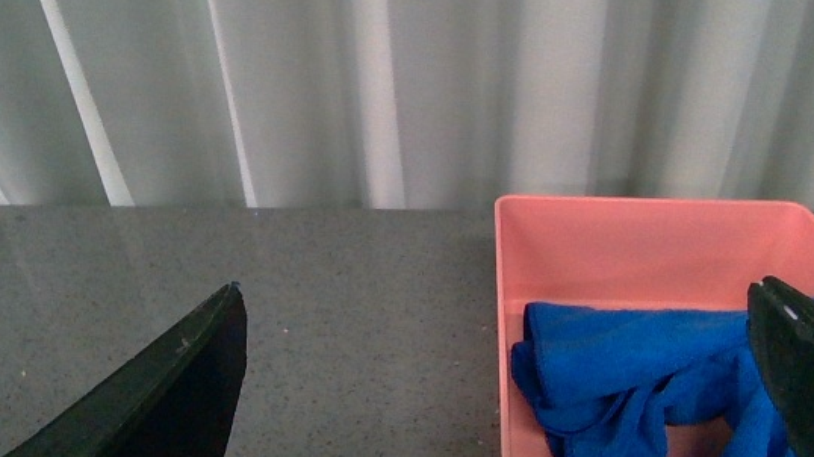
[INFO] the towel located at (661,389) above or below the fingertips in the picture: below
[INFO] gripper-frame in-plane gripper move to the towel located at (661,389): 13.4 centimetres right, 24.2 centimetres down
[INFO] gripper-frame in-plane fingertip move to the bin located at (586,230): 11.5 centimetres right, 22.8 centimetres down
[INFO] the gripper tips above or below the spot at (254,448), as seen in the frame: above
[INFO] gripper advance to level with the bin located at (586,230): 32.5 centimetres
